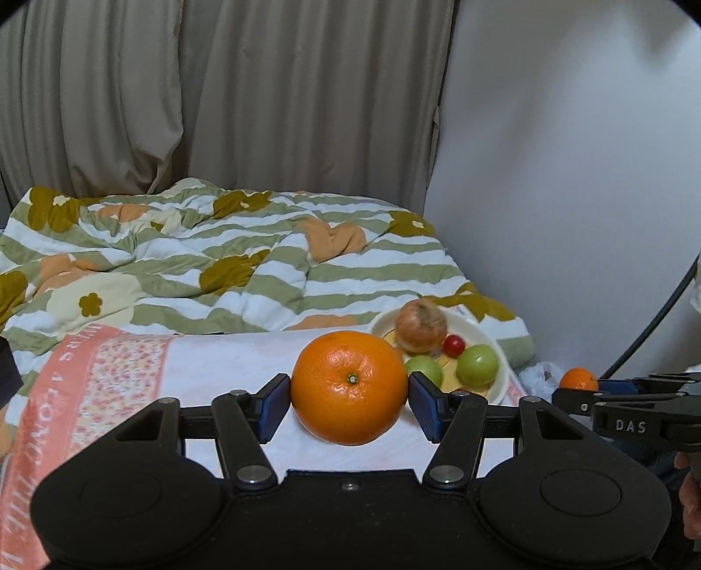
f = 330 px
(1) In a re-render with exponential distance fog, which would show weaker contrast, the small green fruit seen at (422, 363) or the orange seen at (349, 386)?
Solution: the small green fruit
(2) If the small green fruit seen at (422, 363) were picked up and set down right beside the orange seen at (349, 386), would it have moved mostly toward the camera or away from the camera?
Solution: toward the camera
